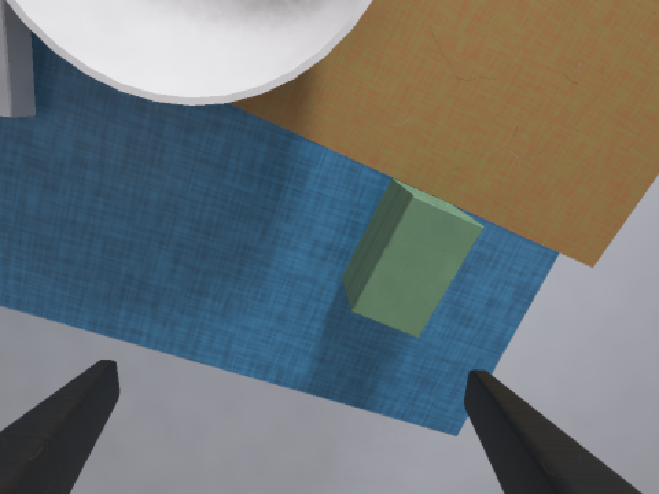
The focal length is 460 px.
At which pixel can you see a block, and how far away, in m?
(408, 258), 0.214 m

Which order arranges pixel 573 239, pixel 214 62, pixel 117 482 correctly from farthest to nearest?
pixel 117 482 > pixel 573 239 > pixel 214 62

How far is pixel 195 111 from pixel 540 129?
0.18 metres

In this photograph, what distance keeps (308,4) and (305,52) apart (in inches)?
1.17

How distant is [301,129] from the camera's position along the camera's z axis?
0.769 feet

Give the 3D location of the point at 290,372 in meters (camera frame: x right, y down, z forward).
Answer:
(-0.025, 0.078, 0.280)

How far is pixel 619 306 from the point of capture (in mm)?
1190

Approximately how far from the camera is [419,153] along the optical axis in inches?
9.60

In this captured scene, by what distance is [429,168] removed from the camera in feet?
0.81

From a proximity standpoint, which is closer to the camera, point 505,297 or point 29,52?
point 29,52

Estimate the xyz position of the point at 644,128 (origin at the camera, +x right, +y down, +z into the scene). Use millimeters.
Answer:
(161, -61, 251)

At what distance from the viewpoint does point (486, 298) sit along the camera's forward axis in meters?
0.28

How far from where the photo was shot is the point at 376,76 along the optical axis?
0.23 meters

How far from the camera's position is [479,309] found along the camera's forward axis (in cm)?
27.7

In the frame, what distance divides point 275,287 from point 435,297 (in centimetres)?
9.1

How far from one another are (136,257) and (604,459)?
59.73 inches

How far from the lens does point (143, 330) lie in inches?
10.34
